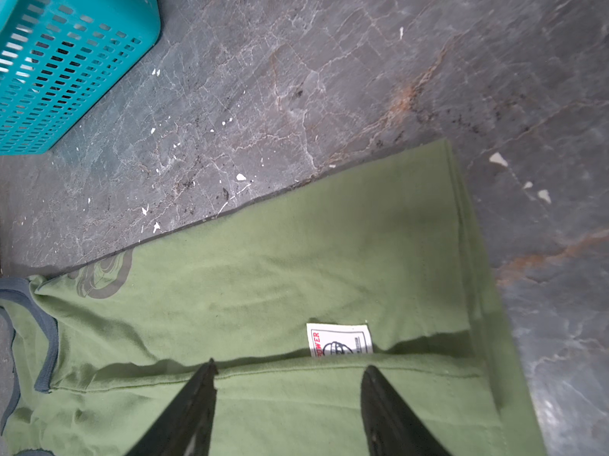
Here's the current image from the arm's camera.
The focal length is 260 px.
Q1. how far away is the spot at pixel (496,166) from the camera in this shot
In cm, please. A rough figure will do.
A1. About 13 cm.

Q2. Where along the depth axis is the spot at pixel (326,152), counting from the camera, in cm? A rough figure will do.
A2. Roughly 17 cm.

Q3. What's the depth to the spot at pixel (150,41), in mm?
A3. Its depth is about 236 mm.

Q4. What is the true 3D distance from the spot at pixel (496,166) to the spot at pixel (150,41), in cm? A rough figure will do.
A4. It's about 29 cm.

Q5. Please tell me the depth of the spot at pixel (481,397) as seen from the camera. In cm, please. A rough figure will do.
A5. Looks like 13 cm.

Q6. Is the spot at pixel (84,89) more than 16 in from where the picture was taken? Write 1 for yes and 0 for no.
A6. 0

